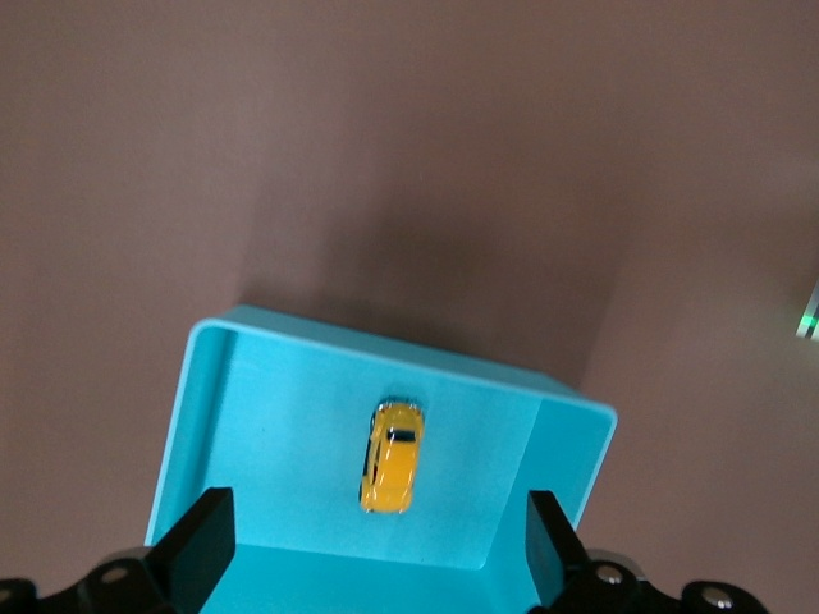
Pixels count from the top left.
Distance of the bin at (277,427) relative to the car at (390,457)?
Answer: 10.5 cm
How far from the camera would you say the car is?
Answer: 42.6 cm
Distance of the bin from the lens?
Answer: 43.9 cm
